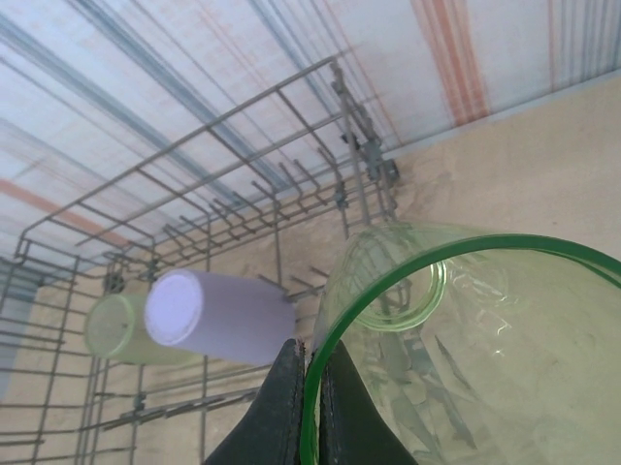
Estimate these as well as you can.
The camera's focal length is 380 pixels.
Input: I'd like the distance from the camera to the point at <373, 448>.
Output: 52 millimeters
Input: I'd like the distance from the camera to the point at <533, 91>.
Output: 416 millimeters
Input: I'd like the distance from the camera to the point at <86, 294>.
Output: 670 millimeters
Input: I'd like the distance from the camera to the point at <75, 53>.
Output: 371 millimeters
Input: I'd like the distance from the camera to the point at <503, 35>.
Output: 360 millimeters
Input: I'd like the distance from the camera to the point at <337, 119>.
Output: 437 millimeters
